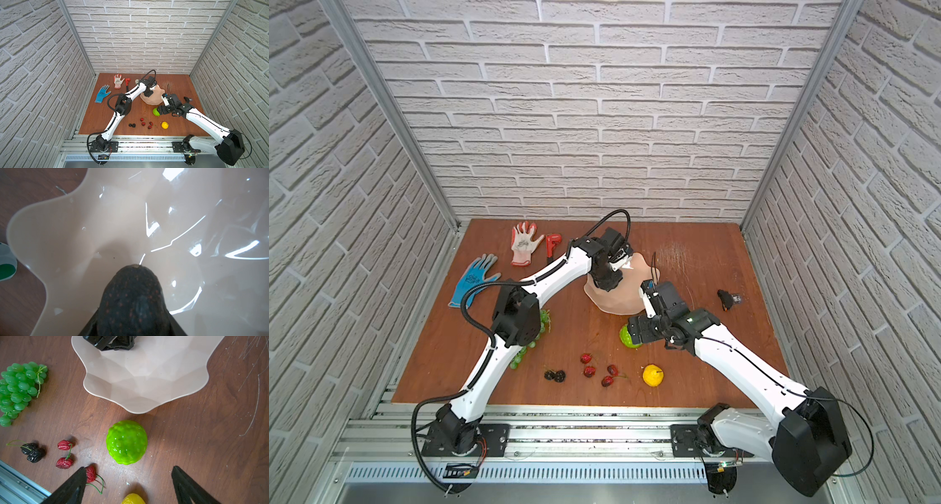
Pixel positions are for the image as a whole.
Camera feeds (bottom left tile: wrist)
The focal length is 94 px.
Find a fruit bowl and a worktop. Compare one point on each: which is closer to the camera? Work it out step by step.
Fruit bowl: pixel (145, 379), depth ≈ 21.0 cm
Worktop: pixel (196, 438), depth ≈ 18.9 cm
Compare the depths: 18.9 < 21.0
Closer to the camera: worktop
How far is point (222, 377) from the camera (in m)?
0.190
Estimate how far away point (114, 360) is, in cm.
22.0
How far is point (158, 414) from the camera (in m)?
0.206
